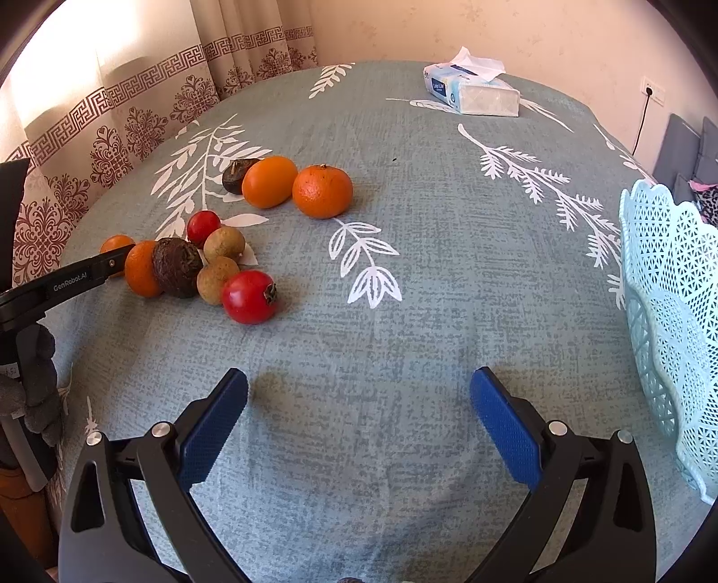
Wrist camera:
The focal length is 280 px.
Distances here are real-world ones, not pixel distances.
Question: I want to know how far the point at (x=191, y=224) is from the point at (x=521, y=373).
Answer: 219 mm

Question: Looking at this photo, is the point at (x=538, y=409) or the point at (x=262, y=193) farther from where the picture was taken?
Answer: the point at (x=262, y=193)

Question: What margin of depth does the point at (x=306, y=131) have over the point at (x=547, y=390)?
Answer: 172 mm

